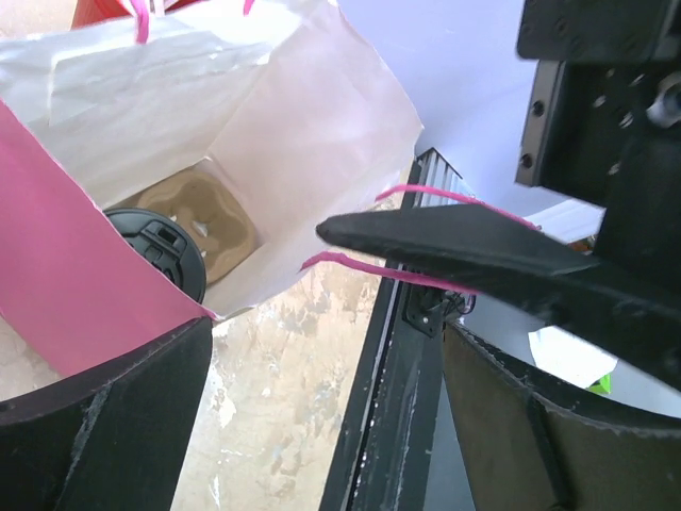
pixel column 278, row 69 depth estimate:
309 millimeters
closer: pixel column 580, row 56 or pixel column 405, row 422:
pixel column 580, row 56
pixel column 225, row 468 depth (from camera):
388 millimeters
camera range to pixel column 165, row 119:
270 millimeters
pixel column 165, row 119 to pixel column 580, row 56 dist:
240 millimeters
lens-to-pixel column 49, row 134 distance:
183 millimeters
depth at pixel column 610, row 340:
119 millimeters
